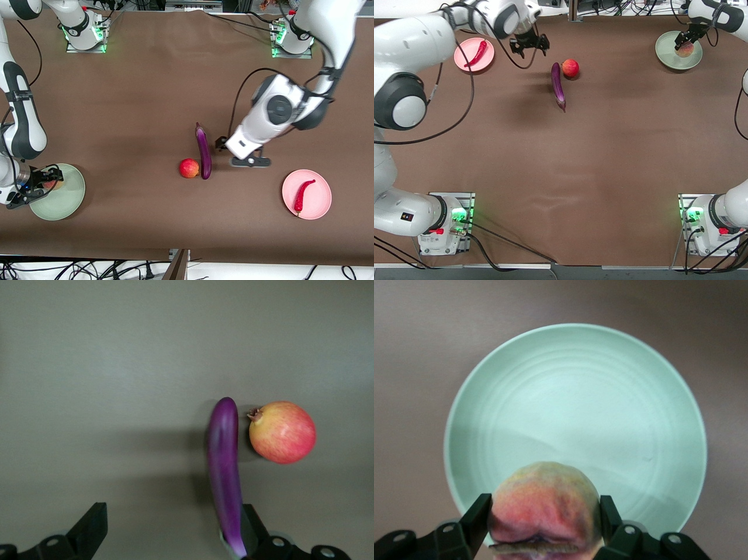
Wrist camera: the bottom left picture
Input: Looking at the wrist feed, should the fingers be moved up or down to point at the pomegranate seen at (282, 431)?
Output: Up
Input: Please report the left/right offset of the pomegranate seen at (282, 431) from the gripper.
Output: 11.7 cm to the right
Input: Check the distance from my fingertips to the eggplant seen at (224, 467).
Output: About 13.8 cm
Input: How far forward until the jaws are level with the pomegranate seen at (282, 431)?
Output: About 9.8 cm
